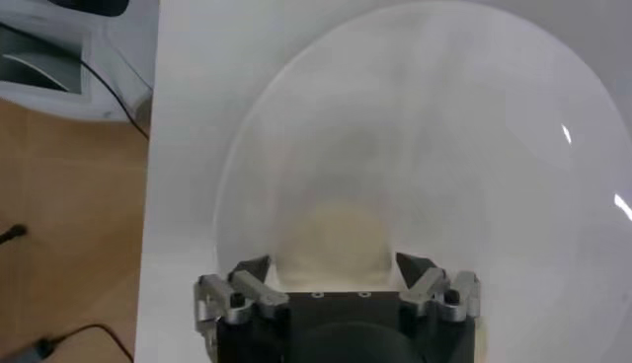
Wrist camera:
| real distance pixel (215,222) to pixel (355,101) | 12.4 cm |
| pixel (95,225) to pixel (148,45) straight line | 55.2 cm |
| pixel (148,45) depth value | 68.9 cm |
| pixel (276,55) distance from lens | 22.5 cm |
| distant one of pixel (215,222), pixel (95,225) | pixel (95,225) |
| pixel (226,192) ↔ pixel (276,55) distance | 10.0 cm |
| pixel (226,192) depth (from camera) | 21.2 cm |
